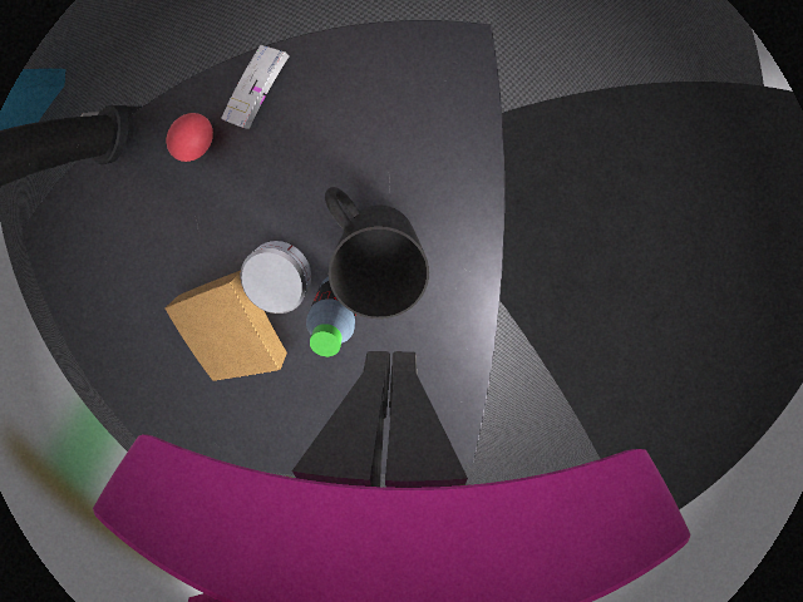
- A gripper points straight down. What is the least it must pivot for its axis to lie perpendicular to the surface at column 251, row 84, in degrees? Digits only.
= 0
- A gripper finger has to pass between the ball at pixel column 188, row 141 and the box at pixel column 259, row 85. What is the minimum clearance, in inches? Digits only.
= 0.5
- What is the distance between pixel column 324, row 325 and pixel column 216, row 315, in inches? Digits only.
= 6.8
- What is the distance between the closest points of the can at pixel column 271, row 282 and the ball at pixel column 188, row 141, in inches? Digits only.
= 5.2
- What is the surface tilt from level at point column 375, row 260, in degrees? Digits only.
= 0
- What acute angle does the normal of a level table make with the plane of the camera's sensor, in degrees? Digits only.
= 60
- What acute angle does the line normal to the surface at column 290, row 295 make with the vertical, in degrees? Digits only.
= 0
